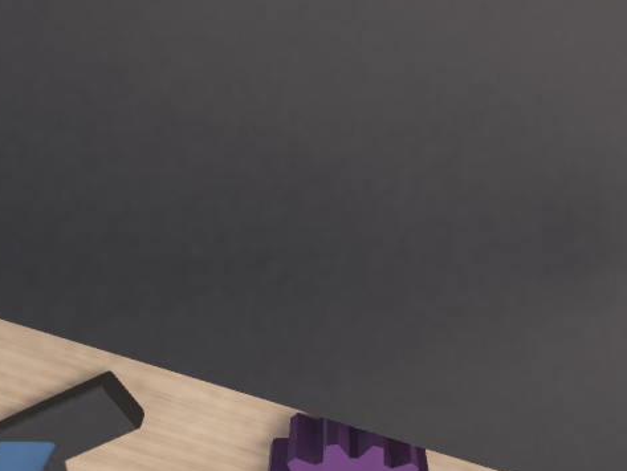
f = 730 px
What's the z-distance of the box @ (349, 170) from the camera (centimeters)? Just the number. 14.3
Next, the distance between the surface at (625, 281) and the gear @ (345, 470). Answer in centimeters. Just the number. 9.4
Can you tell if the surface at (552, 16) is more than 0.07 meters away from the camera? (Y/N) Y
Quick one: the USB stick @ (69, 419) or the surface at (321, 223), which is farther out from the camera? USB stick @ (69, 419)
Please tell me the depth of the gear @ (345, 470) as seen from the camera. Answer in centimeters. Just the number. 20.2
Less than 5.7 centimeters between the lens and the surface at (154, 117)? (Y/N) N
